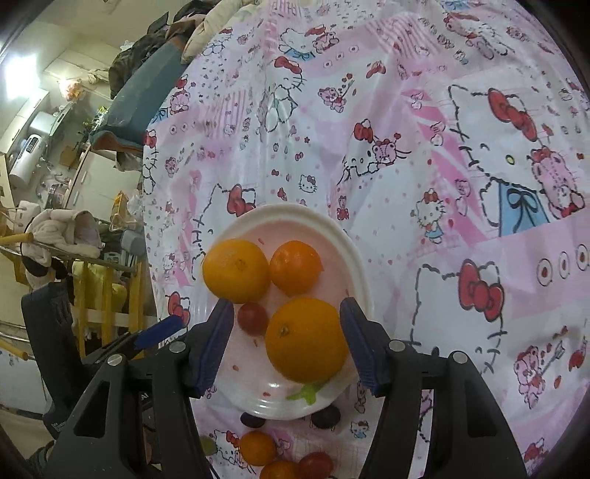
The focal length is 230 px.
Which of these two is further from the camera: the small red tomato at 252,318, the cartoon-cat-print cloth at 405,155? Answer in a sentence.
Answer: Of the pair the small red tomato at 252,318 and the cartoon-cat-print cloth at 405,155, the one farther out is the small red tomato.
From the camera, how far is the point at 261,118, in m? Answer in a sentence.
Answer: The distance from the camera to the point at 261,118 comes out to 0.271 metres.
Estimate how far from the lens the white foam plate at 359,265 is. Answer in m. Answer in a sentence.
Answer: The estimated depth of the white foam plate at 359,265 from the camera is 0.151 metres.
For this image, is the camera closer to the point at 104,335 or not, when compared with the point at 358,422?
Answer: No
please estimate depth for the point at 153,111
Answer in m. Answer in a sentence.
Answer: The distance from the camera to the point at 153,111 is 0.378 metres.
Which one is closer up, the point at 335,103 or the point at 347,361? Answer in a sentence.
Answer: Between the point at 335,103 and the point at 347,361, the lens is nearest to the point at 347,361.
